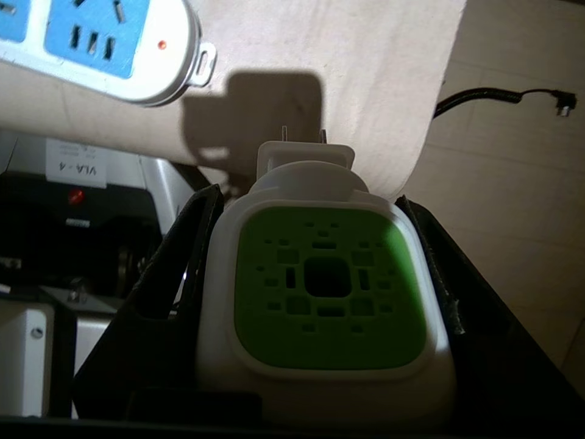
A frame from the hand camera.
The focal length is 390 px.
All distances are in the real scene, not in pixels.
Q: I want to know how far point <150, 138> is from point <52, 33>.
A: A string stretched from point <150, 138> to point <52, 33> would measure 0.087 m.
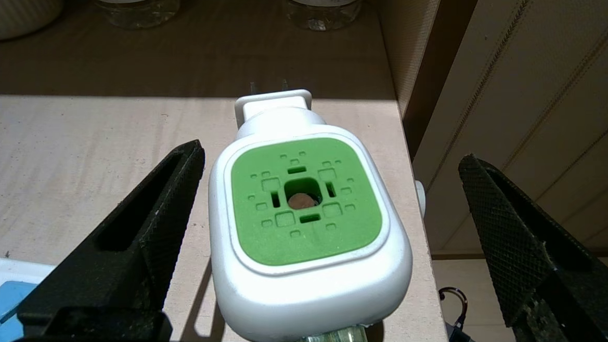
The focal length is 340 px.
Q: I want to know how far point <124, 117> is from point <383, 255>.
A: A string stretched from point <124, 117> to point <383, 255> would measure 0.208 m.
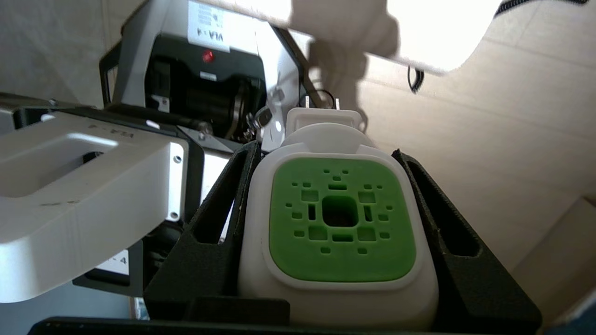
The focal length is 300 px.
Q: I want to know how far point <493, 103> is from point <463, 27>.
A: A string stretched from point <493, 103> to point <463, 27> would measure 0.908 m.
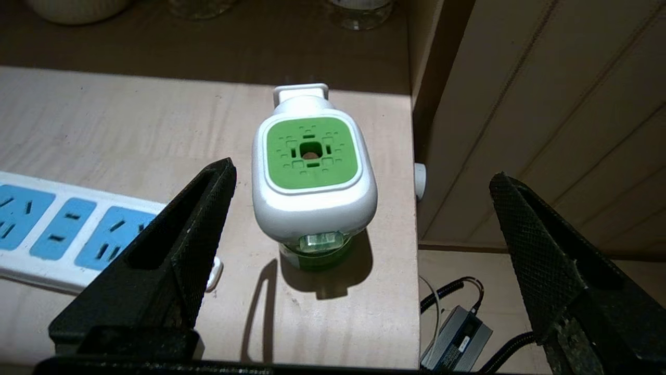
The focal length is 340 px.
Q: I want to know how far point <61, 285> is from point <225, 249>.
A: A string stretched from point <61, 285> to point <225, 249> would measure 0.080 m.
